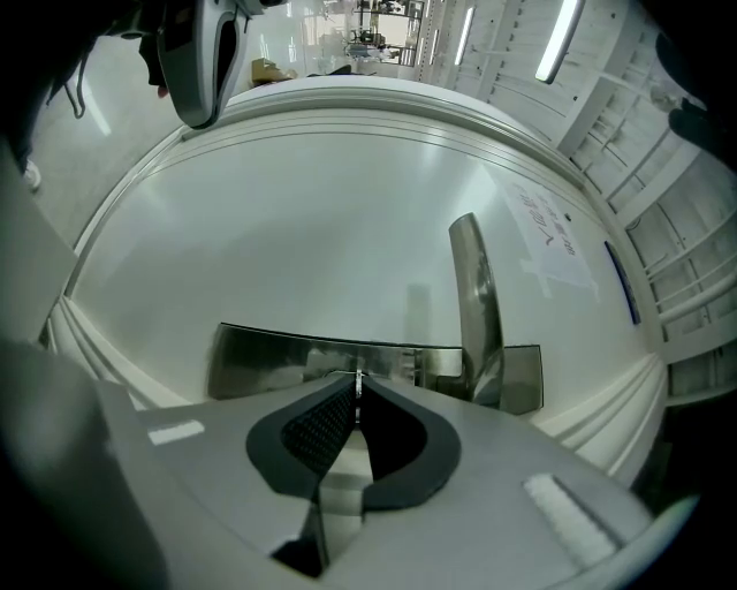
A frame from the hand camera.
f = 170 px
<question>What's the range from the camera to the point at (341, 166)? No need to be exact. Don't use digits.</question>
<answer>Ten inches.</answer>
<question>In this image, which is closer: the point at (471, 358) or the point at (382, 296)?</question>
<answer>The point at (471, 358).</answer>
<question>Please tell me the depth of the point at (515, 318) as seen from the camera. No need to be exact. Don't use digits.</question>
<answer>Six inches.</answer>
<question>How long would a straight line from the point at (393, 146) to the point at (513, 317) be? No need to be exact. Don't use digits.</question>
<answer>Fourteen inches.</answer>
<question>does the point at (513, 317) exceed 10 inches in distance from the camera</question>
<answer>No.</answer>
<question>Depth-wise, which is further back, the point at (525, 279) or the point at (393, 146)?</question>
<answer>The point at (393, 146).</answer>
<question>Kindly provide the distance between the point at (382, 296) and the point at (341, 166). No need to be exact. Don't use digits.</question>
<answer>Nine inches.</answer>
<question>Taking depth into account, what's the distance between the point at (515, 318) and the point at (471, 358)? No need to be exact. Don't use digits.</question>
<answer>Five inches.</answer>
